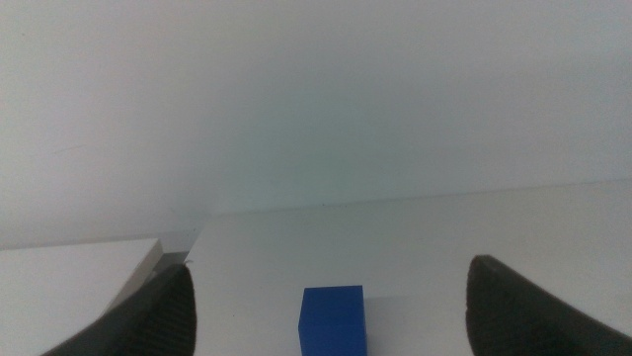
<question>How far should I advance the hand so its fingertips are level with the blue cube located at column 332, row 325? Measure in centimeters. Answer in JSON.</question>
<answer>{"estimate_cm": 17.4}</answer>
